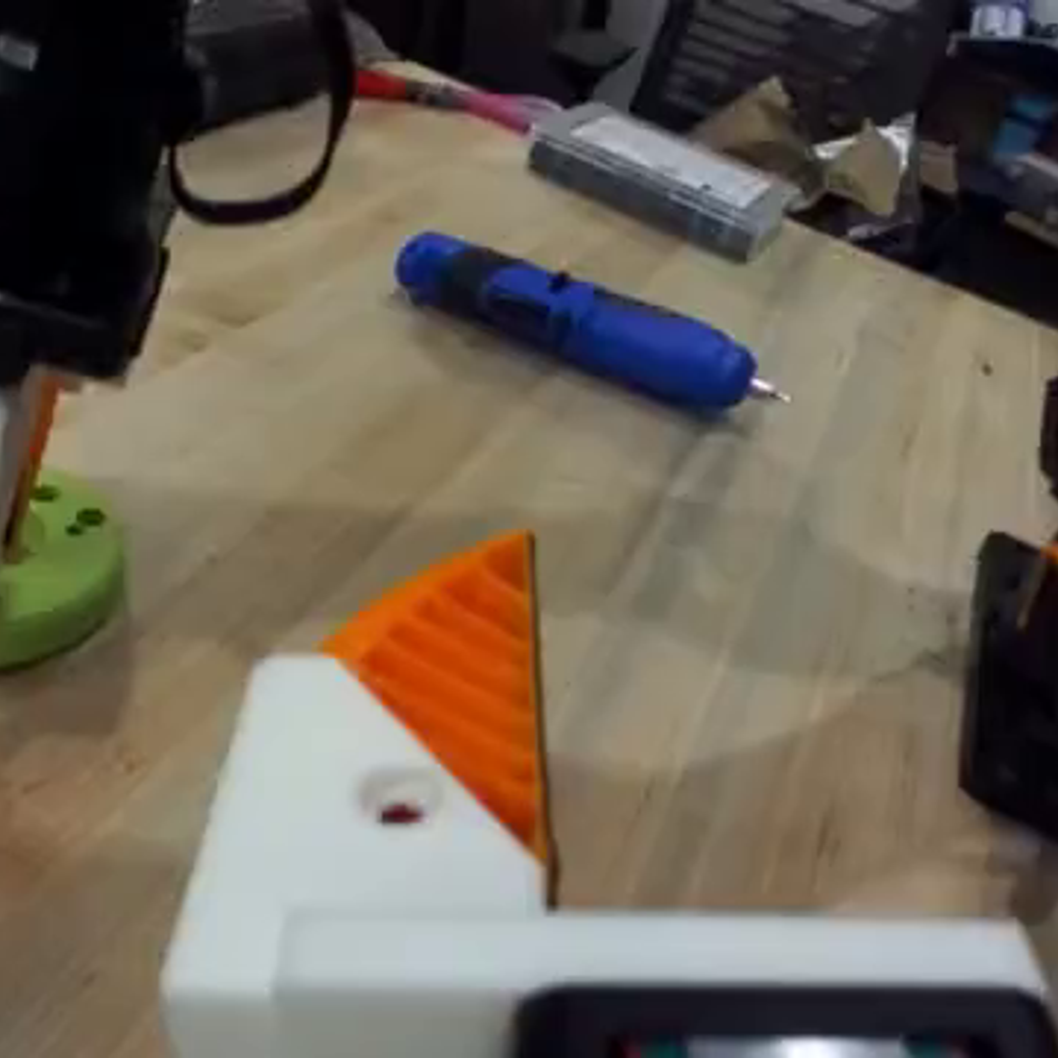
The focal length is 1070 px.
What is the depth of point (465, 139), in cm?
85.0
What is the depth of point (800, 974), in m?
0.089
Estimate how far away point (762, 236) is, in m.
0.808
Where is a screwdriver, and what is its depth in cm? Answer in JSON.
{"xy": [577, 321], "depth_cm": 57.3}
